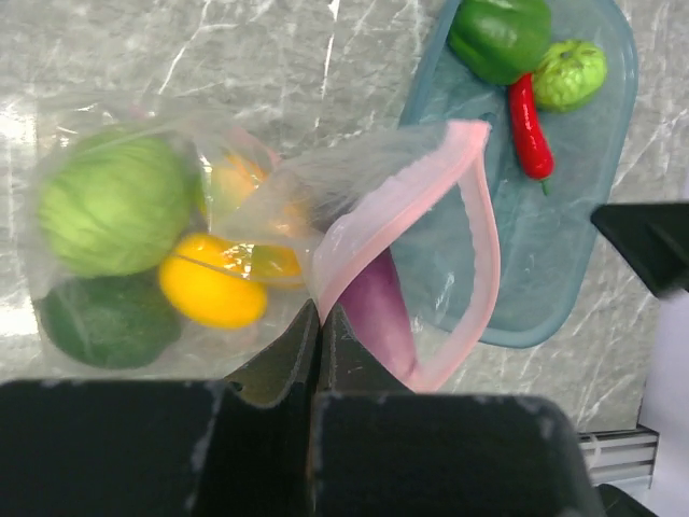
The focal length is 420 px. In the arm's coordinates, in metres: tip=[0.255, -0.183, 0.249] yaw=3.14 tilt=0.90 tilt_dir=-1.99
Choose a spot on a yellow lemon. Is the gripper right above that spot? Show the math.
Yellow lemon: pixel (216, 298)
Going straight down, the gripper lands at: (230, 269)
Gap right in the image ≈ -0.009 m
Gap up in the image ≈ -0.021 m
Image right, in the arm's axes = (cos(yaw), sin(yaw)) = (cos(3.14), sin(3.14)) = (-1.000, 0.002)
Image up, in the arm's axes = (-sin(yaw), cos(yaw)) = (-0.002, -1.000)
Move = gap right × image right + gap up × image up = -0.009 × (-1.000, 0.002) + (-0.021) × (-0.002, -1.000) = (0.009, 0.021) m
Target = tip + move = (0.255, -0.183) + (0.009, 0.021) = (0.264, -0.162) m
Distance to move = √(0.009² + 0.021²) = 0.023 m
Lined up (within 0.02 m)? 0.023 ≥ 0.02, so no
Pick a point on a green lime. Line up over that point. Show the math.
Green lime: pixel (571, 74)
Going straight down, the gripper lands at: (230, 269)
Gap right in the image ≈ 0.343 m
Gap up in the image ≈ 0.188 m
Image right, in the arm's axes = (cos(yaw), sin(yaw)) = (cos(3.14), sin(3.14)) = (-1.000, 0.002)
Image up, in the arm's axes = (-sin(yaw), cos(yaw)) = (-0.002, -1.000)
Move = gap right × image right + gap up × image up = 0.343 × (-1.000, 0.002) + 0.188 × (-0.002, -1.000) = (-0.343, -0.187) m
Target = tip + move = (0.255, -0.183) + (-0.343, -0.187) = (-0.088, -0.370) m
Distance to move = √((-0.343)² + (-0.187)²) = 0.391 m
Lined up before moving (within 0.02 m)? 0.391 ≥ 0.02, so no
